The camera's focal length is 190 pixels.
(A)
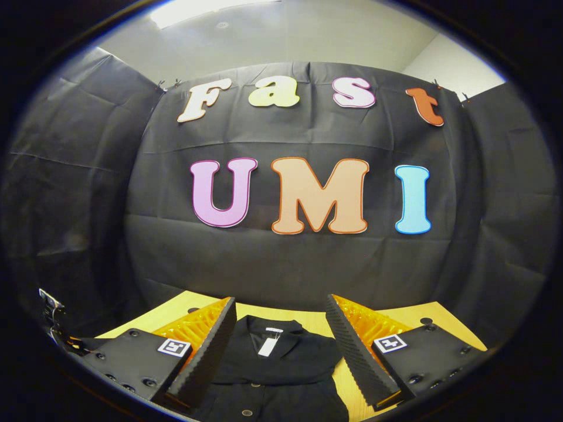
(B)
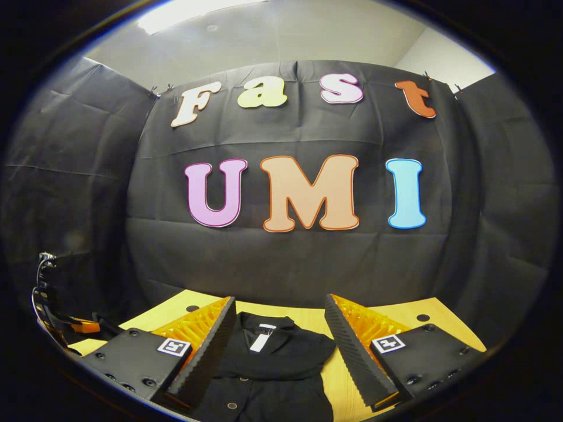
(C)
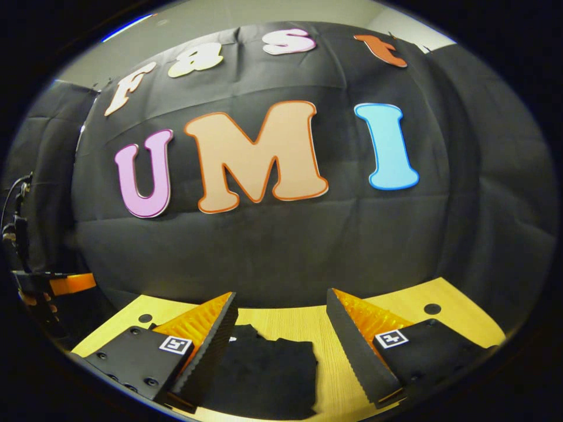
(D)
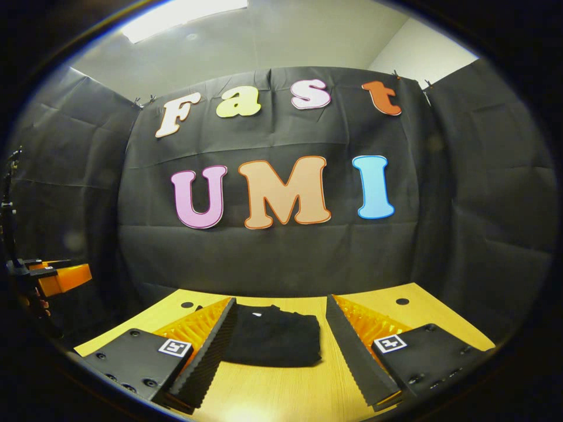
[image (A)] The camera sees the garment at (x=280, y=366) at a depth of 32.6 cm.
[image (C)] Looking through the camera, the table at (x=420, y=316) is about 32.7 cm away.
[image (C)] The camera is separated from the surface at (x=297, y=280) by 52.3 cm.
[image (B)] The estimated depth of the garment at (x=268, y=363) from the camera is 33.5 cm.
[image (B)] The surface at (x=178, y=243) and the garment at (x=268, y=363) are 68.5 cm apart.
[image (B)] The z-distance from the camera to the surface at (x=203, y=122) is 77.9 cm.
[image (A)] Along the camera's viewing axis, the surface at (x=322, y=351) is 38.8 cm out.
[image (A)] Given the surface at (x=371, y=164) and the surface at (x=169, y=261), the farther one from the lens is the surface at (x=169, y=261).
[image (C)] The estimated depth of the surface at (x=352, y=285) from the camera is 51.7 cm.
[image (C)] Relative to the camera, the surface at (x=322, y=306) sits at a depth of 48.7 cm.
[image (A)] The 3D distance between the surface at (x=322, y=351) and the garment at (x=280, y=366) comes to 13.4 cm.
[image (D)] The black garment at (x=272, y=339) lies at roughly 44.2 cm from the camera.
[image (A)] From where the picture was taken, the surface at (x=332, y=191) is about 67.4 cm away.
